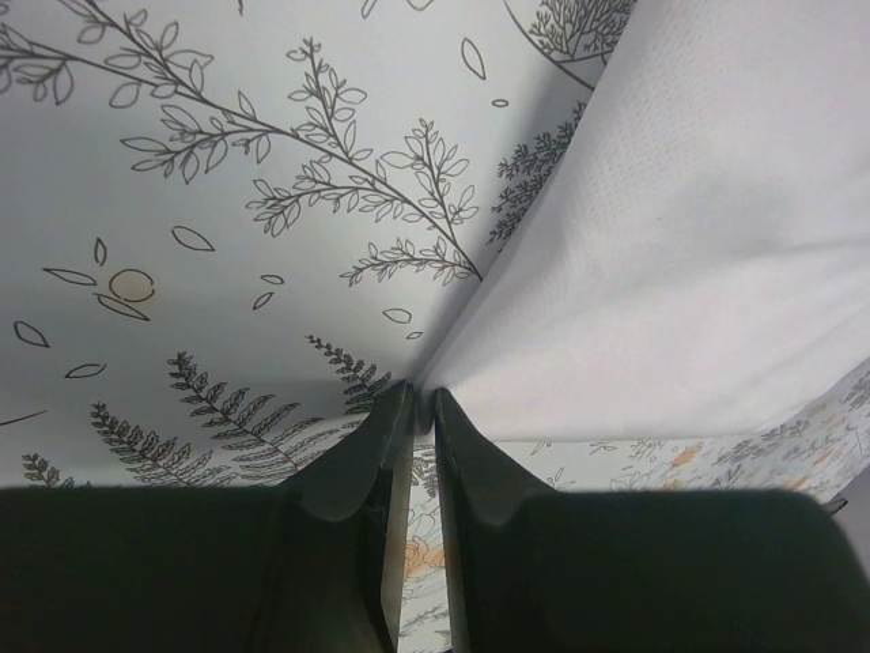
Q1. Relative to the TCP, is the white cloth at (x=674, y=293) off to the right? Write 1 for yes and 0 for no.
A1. 1

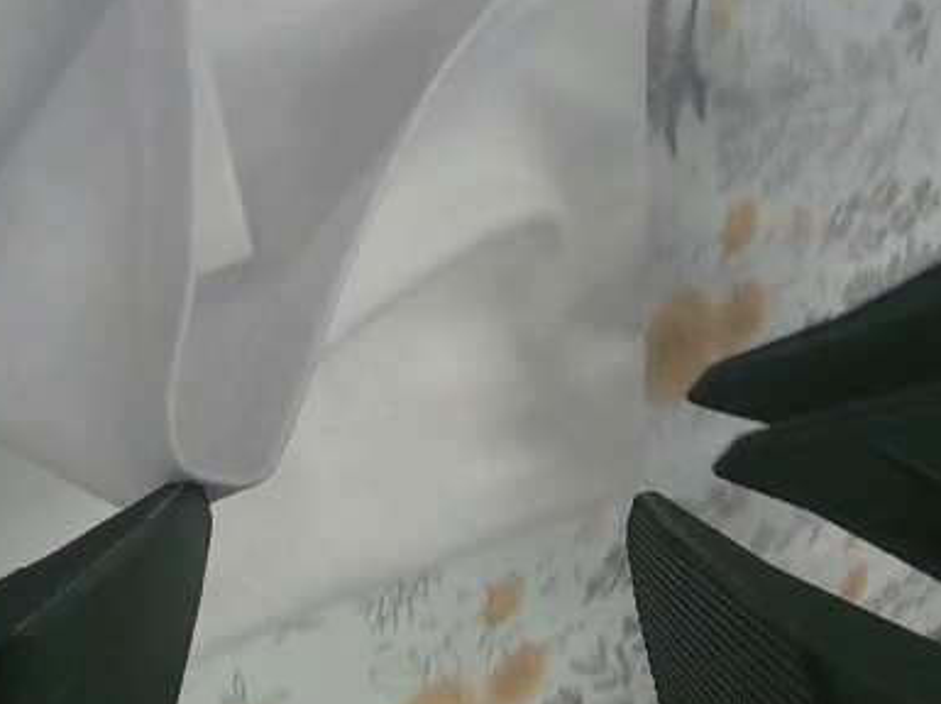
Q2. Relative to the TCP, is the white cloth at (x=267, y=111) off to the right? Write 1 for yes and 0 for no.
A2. 0

